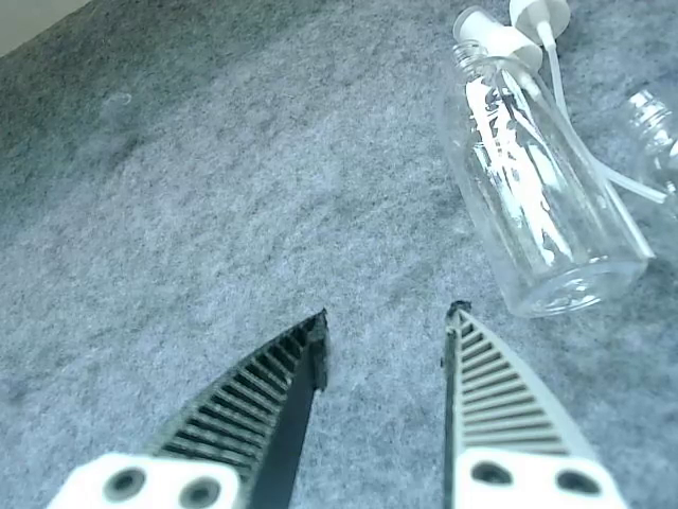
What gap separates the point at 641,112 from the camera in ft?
0.604

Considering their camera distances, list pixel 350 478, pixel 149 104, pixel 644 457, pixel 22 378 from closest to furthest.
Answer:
pixel 644 457 < pixel 350 478 < pixel 22 378 < pixel 149 104

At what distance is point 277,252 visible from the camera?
21.2cm

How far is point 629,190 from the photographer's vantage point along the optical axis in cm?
17.4

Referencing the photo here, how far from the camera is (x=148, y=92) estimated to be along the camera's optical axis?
295 millimetres

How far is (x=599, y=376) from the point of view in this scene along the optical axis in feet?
0.500

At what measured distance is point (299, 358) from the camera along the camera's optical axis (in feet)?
0.364

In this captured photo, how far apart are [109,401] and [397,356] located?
129 mm

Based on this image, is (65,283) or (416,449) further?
(65,283)

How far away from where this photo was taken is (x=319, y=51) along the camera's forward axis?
258 mm

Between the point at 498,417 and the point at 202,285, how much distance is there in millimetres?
159

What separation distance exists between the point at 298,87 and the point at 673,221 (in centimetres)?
17.9

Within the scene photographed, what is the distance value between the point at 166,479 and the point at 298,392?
0.038 metres

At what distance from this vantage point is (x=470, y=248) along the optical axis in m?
0.184

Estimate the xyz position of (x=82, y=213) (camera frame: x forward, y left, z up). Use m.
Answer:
(0.269, 0.144, 0.023)

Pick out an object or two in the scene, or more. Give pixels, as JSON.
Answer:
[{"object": "open-necked bottle", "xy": [540, 191]}]

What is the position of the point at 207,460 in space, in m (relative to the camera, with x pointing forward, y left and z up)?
(0.079, 0.022, -0.034)

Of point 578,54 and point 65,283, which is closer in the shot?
point 578,54
